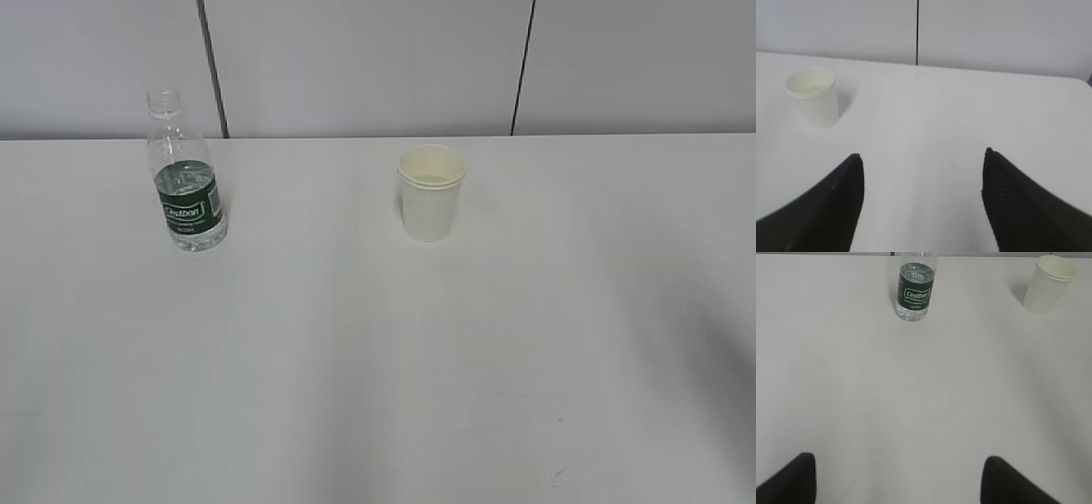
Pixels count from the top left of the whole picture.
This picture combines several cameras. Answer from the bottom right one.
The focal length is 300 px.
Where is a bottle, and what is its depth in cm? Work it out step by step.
Pixel: (915, 289)
Endpoints: (897, 284), (932, 288)
Size in the image = √((932 - 897)² + (288 - 284)²) = 35 px
Real size ≈ 5.9 cm
Distance from the camera = focal length × real size / size in the image = 300 × 5.9 / 35 = 50.6 cm
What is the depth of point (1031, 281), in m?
0.566
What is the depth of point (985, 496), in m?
0.115
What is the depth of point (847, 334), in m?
0.511
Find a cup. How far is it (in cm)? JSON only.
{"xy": [1049, 285], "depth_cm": 54.3}
